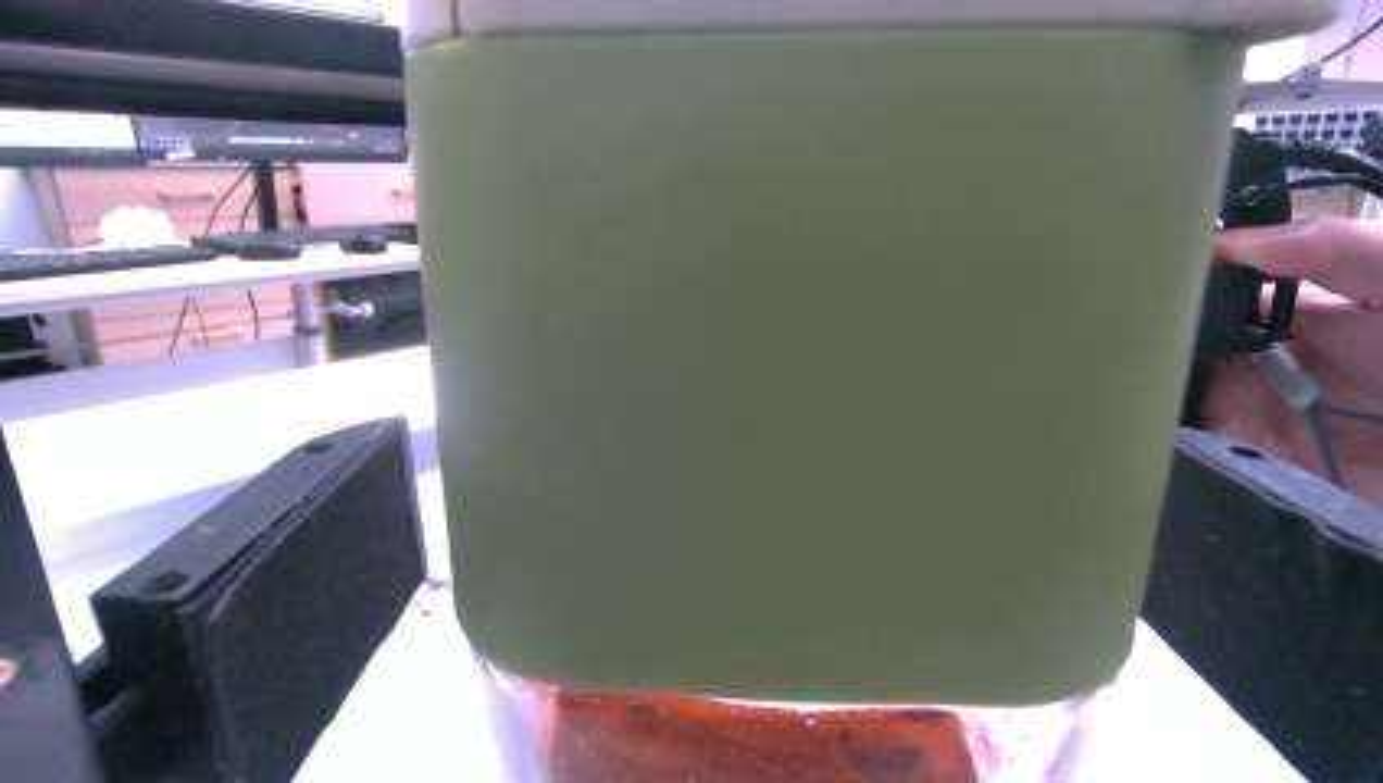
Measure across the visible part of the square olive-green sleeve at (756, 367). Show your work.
Real size ~ 5.1 cm
Endpoints: (438, 367), (1185, 367)
Apparent size = 1185 - 438 = 747 px
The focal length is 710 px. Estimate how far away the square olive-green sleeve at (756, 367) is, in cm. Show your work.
Depth = focal length * real size / apparent size = 710 * 5.1 / 747 = 4.8 cm
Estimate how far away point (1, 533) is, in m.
0.145
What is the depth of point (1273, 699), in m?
0.071
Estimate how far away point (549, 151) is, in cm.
4.3
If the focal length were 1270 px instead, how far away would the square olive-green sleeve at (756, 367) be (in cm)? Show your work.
Depth = focal length * real size / apparent size = 1270 * 5.1 / 747 = 8.7 cm
